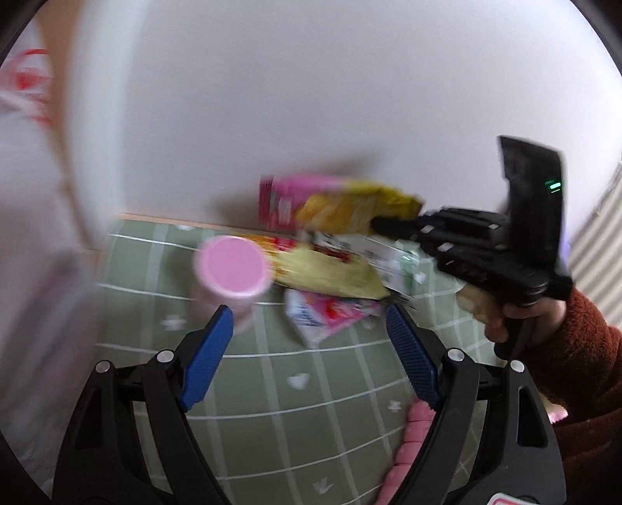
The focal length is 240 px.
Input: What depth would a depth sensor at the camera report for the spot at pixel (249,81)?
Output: Maybe 5.6 inches.
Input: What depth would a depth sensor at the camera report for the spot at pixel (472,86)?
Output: Maybe 6.4 inches.
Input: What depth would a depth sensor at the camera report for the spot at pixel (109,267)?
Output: Maybe 6.2 inches.
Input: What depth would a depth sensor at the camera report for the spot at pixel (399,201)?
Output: Maybe 7.1 inches.
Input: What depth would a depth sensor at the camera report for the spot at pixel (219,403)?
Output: Maybe 5.6 inches.
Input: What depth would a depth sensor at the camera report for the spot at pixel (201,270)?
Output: Maybe 5.8 inches.
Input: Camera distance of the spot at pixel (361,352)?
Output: It's about 8.8 inches away.
